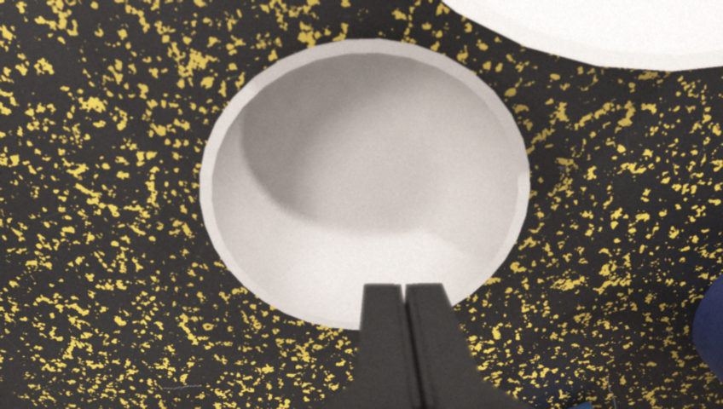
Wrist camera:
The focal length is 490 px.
Question: The bowl seen at <362, 178> is it farther from camera than point <296, 360>? Reply YES or NO.
Answer: NO.

Question: Point <118, 267> is it farther from camera than point <3, 34>? Reply YES or NO.
Answer: YES.

Question: i need the depth for point <466, 251>
Answer: Around 14.7 centimetres.

Question: How far off is point <350, 231> from whoever took this picture?
Answer: Around 15.7 centimetres.

Question: is the camera less than 22 centimetres away from point <364, 149>
Reply YES or NO.
Answer: YES.

Question: What's the camera's distance to point <620, 139>?
Answer: Around 14.8 centimetres.

Question: Not the pixel distance, the real one: how far is the bowl seen at <362, 178> from point <620, 139>?
Answer: Around 7.9 centimetres.

Question: Find the real distance, not the image one, between point <364, 149> and point <3, 34>.
Answer: Around 10.0 centimetres.

